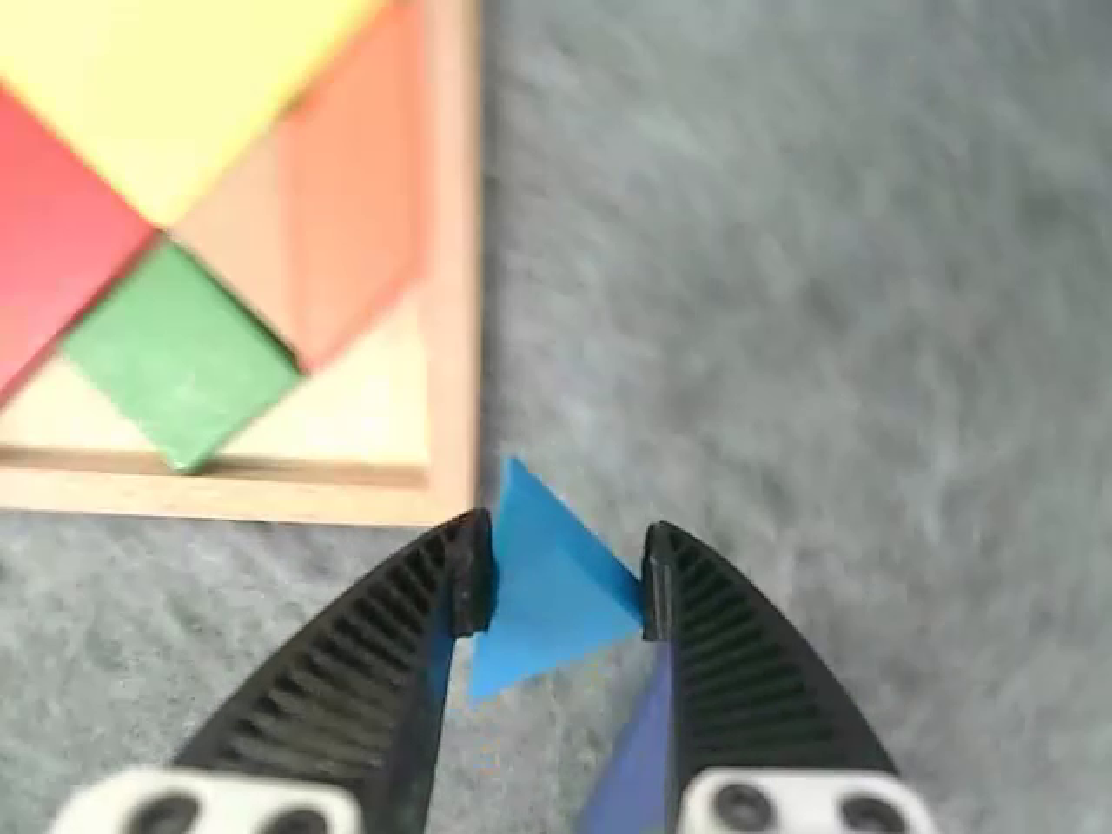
If the blue triangle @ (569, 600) slides left in the image, does the sideways gap between it and the green square get smaller? -> Yes.
Suppose a robot labels objects in order along a horizontal pass, and the blue triangle gets a later label than the green square. Did it start at the left or right? -> Left.
Scrolling through this picture from its upper end, which of the blue triangle or the green square do you come across first? -> The green square.
Plotting raw top-origin pixel (x, y) centers on a standard y-up chart, which point sits nearer the chart's bottom, the blue triangle or the green square? -> The green square.
